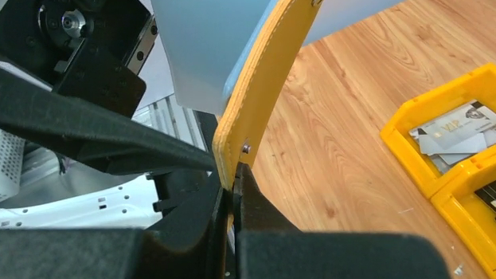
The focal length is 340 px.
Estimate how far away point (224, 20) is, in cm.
14.5
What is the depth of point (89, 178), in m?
0.673
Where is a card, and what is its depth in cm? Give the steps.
Location: (472, 117)
Endpoints: (431, 138), (491, 110)
Size in pixels = sqrt((491 - 431)^2 + (138 - 110)^2) = 66 px
Actual size ≈ 10.1 cm
Distance from the camera = focal length * actual size / size in pixels = 340 * 10.1 / 66 = 52.0 cm
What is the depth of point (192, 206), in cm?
9.6
